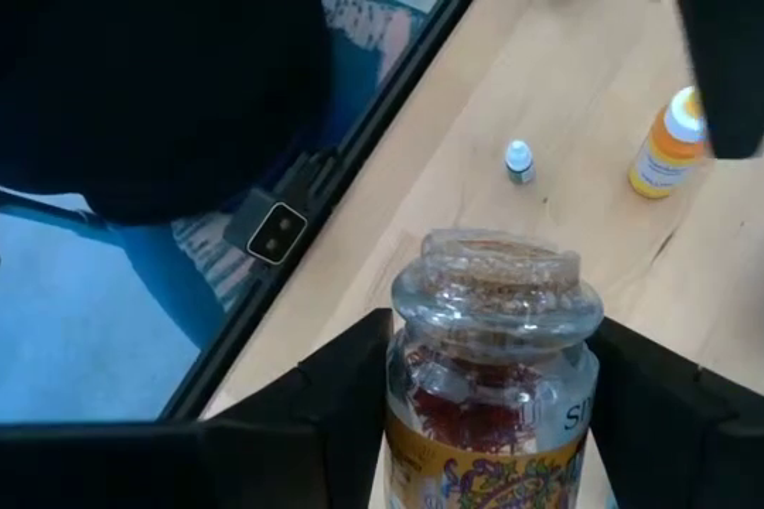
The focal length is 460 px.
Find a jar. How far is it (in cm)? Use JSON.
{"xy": [491, 361], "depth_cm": 7.5}
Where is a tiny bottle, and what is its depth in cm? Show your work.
Location: (669, 154)
Endpoints: (649, 131), (702, 158)
Size in the image = √((702 - 649)² + (158 - 131)²) = 59 px
True size ≈ 3.4 cm
Distance = focal length × true size / size in the image = 460 × 3.4 / 59 = 26.5 cm
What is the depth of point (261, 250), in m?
0.335
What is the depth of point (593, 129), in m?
0.351
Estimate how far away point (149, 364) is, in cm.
122.7
